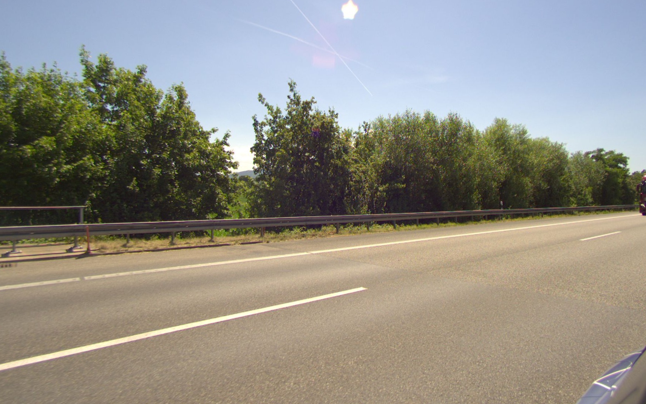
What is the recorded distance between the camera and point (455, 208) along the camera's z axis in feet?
88.2

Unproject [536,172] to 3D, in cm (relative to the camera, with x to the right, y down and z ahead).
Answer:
(2216, -294, 4013)

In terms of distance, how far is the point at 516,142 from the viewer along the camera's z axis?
113ft

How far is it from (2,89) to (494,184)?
31.5 m

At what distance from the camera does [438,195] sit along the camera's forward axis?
26494mm

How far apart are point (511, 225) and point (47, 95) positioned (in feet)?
73.0

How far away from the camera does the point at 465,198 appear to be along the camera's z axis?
28.6 metres

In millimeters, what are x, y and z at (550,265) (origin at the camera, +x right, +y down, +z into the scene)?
(5045, 1350, 8618)

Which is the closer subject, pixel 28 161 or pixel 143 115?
pixel 28 161

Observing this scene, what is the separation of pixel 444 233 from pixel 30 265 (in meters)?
14.5

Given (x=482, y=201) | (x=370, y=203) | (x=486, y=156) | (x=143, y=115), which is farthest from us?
(x=482, y=201)

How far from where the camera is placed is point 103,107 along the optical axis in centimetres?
1807

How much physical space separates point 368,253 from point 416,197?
15.9m

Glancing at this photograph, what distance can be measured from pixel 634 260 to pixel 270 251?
904cm

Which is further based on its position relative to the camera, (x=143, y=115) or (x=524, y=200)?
(x=524, y=200)

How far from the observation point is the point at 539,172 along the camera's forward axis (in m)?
37.7

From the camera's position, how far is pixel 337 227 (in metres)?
19.7

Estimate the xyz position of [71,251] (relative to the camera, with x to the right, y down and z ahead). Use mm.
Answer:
(-6593, 1239, 9529)

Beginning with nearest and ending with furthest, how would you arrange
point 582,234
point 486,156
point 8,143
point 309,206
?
point 8,143, point 582,234, point 309,206, point 486,156

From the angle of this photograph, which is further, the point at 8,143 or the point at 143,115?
the point at 143,115

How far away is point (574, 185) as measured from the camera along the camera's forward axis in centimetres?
5100

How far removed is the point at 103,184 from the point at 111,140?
2185 mm

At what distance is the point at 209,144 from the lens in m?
18.7
